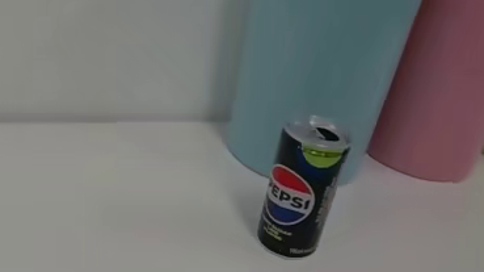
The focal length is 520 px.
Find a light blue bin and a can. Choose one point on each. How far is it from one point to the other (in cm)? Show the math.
Light blue bin: pixel (327, 59), depth ≈ 45.0 cm
Can: pixel (301, 191), depth ≈ 38.2 cm
Gap across the image ≈ 11.7 cm
Depth gap = 45.0 - 38.2 = 6.8 cm
Distance = √(gap across the image² + depth gap²) = √(11.7² + 6.8²) = 13.5 cm
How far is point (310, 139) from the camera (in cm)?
37.1
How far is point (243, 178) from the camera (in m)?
0.514
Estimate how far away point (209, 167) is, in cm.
51.9
